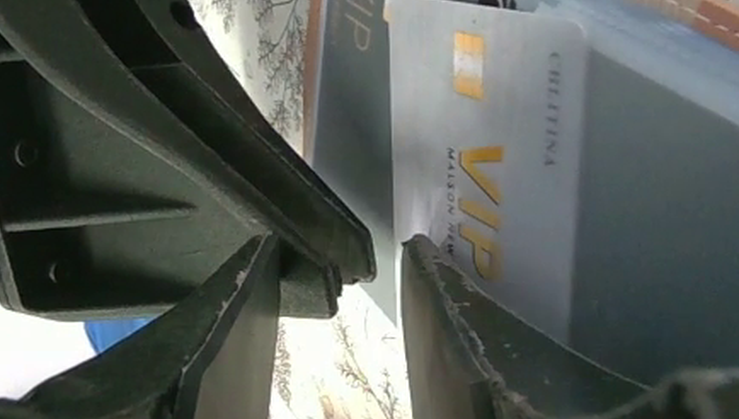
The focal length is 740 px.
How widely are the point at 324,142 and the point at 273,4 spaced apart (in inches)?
2.15

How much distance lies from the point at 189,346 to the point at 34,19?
94 millimetres

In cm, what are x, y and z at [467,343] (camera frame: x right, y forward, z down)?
(1.2, 8.9, 1.6)

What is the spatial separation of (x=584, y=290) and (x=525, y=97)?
33 mm

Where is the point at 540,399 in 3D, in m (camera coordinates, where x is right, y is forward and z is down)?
(0.016, 0.070, 0.017)

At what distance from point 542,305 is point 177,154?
0.077 meters

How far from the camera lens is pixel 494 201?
0.134 meters

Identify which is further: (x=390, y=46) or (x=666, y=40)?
(x=390, y=46)

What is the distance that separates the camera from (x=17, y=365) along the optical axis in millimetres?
748

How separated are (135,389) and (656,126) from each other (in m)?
0.077

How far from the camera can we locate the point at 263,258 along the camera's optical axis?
0.417 ft

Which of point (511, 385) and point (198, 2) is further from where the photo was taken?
point (198, 2)

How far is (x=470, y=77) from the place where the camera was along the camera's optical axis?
133 millimetres

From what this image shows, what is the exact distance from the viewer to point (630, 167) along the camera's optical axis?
10.9 cm

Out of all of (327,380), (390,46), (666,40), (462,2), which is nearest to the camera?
(666,40)

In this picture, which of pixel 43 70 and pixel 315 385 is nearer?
pixel 43 70

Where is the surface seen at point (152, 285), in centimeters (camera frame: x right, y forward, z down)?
(-5.0, 17.0, 1.7)

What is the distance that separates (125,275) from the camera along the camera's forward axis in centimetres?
17.4

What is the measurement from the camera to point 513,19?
0.401 ft

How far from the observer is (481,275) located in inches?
5.58

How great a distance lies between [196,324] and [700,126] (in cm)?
7.2

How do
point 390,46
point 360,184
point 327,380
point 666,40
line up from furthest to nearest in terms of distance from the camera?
1. point 327,380
2. point 360,184
3. point 390,46
4. point 666,40

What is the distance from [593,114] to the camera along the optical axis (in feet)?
0.369
